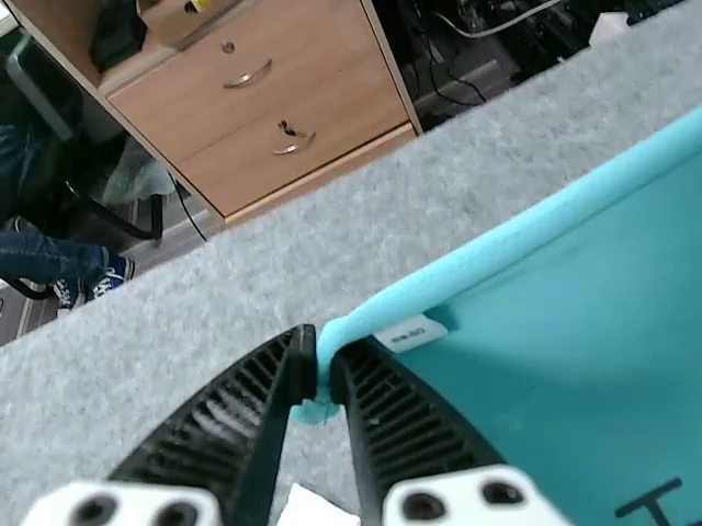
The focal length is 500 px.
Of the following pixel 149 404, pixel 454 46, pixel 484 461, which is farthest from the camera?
pixel 454 46

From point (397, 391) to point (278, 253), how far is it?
0.805 feet

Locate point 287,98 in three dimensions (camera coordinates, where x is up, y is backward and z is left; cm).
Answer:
(32.8, -102.3, 10.0)

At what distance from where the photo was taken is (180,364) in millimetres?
340

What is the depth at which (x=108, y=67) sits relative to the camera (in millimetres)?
1031

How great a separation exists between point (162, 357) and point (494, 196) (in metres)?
0.246

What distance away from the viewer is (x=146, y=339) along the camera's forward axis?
0.371 m

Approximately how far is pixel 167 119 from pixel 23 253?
0.731m

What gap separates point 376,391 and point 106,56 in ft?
3.647

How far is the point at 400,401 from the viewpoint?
99mm

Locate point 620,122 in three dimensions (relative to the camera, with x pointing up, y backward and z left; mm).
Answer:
(68, -253, -143)

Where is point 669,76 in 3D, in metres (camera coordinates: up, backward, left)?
(0.092, -0.251, -0.168)

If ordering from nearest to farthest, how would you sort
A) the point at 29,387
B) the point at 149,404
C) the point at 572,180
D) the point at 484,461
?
the point at 484,461 < the point at 572,180 < the point at 149,404 < the point at 29,387

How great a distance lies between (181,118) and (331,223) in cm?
83.3

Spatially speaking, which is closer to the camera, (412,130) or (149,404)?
(149,404)

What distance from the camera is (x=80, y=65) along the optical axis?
0.996 metres

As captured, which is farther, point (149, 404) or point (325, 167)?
point (325, 167)

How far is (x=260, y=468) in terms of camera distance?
0.304ft

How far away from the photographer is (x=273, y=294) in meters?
0.324

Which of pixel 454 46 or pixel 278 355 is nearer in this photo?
pixel 278 355

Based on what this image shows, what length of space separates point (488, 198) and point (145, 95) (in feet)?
3.014

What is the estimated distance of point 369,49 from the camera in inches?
37.61

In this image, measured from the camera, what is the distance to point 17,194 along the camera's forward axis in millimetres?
1457
